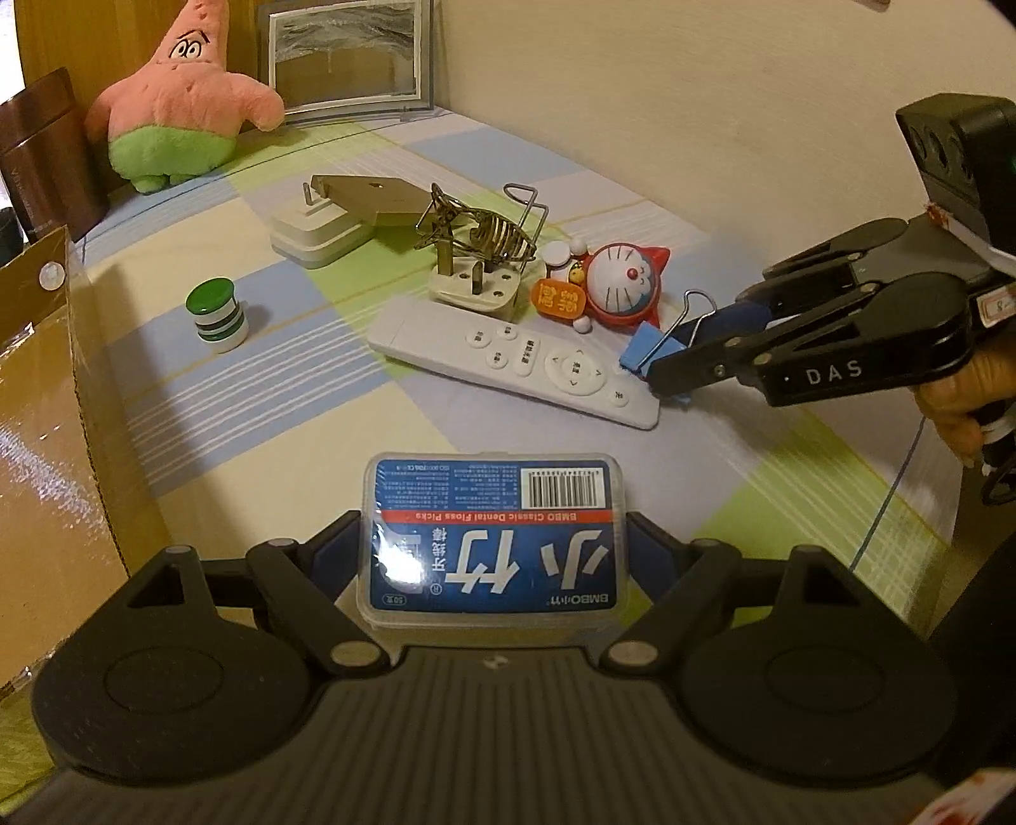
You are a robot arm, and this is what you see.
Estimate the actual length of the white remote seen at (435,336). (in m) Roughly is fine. About 0.14 meters
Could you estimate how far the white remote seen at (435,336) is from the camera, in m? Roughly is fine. About 0.23 meters
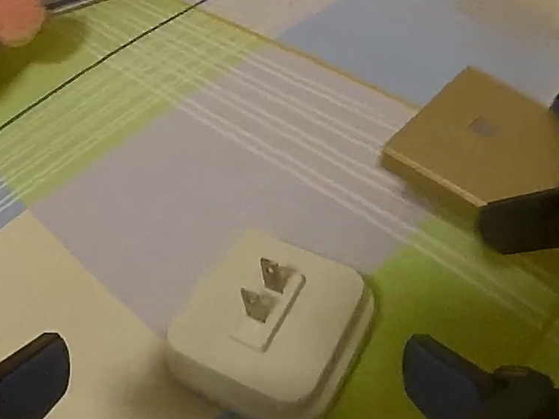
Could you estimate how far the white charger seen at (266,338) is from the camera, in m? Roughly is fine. About 0.18 meters
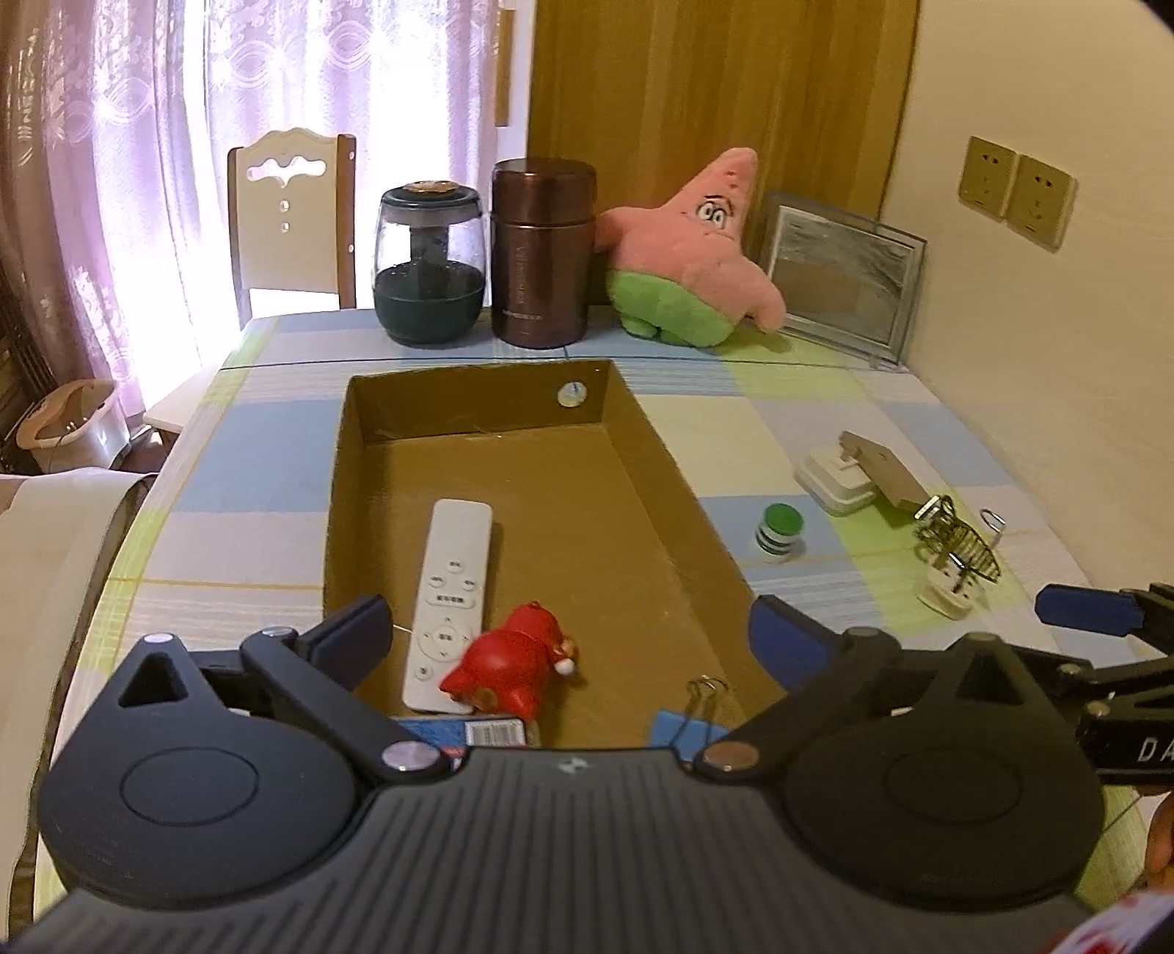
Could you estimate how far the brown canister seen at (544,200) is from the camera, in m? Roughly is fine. About 0.49 meters
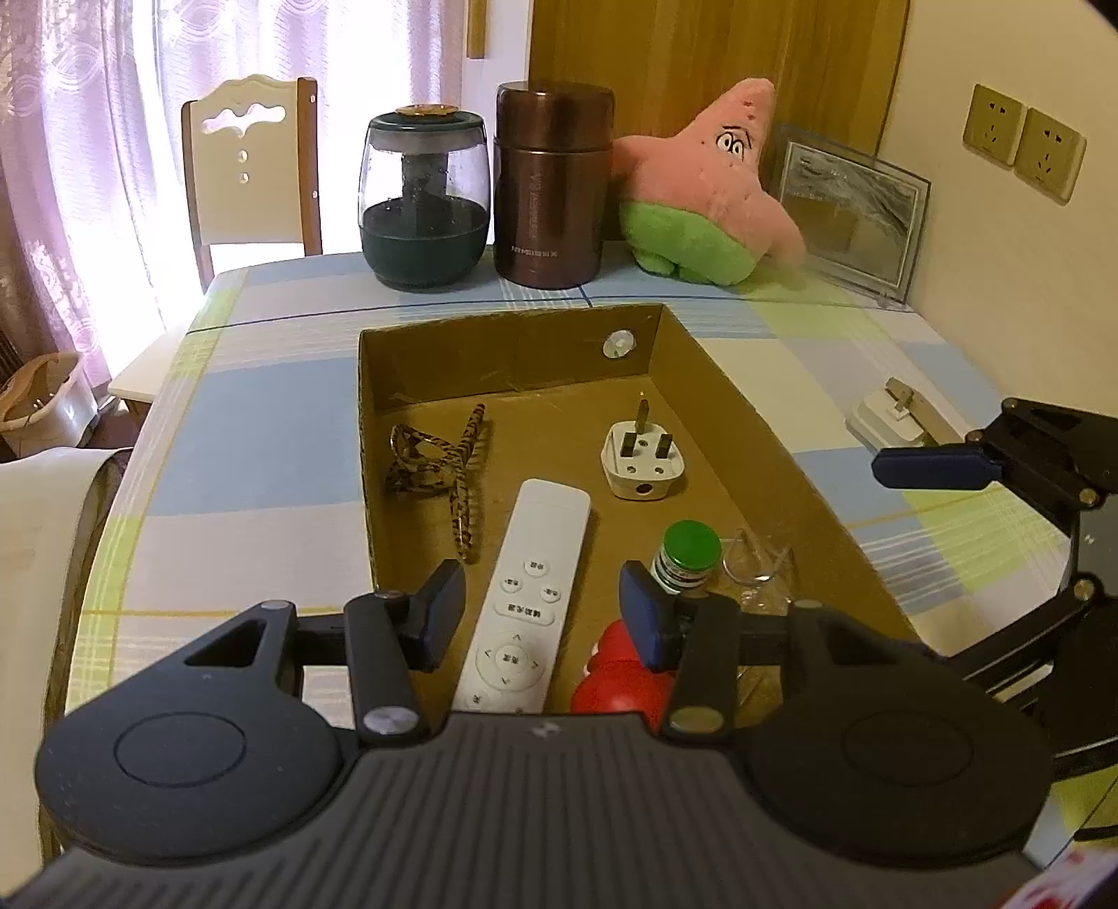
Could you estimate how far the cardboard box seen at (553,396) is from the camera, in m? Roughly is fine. About 0.37 meters
